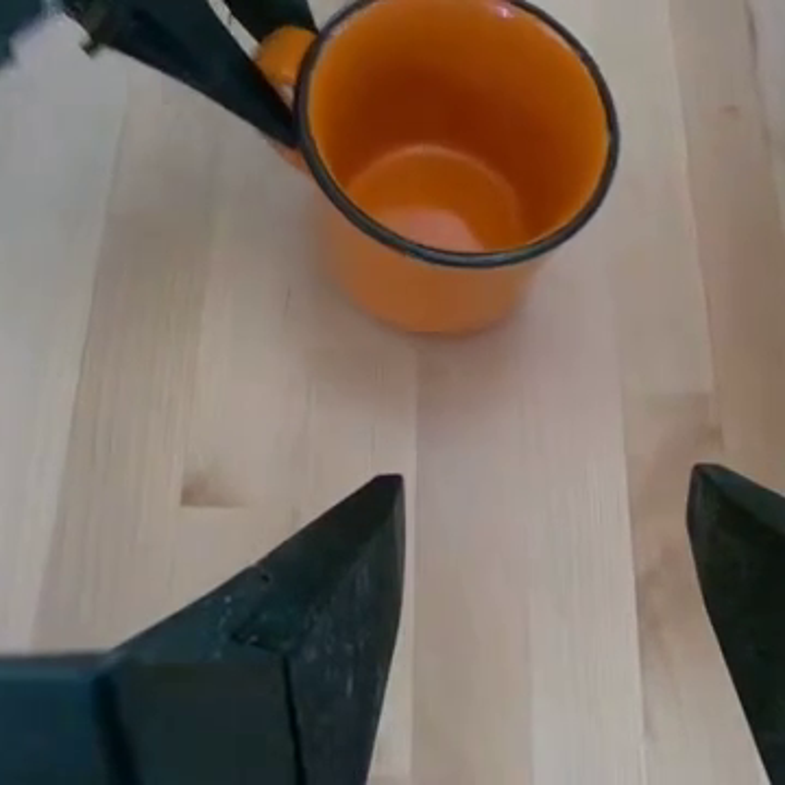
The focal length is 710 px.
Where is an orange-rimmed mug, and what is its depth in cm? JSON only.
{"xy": [454, 110], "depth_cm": 30.1}
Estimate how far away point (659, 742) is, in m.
0.282
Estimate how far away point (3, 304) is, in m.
0.294
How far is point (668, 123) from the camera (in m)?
0.378
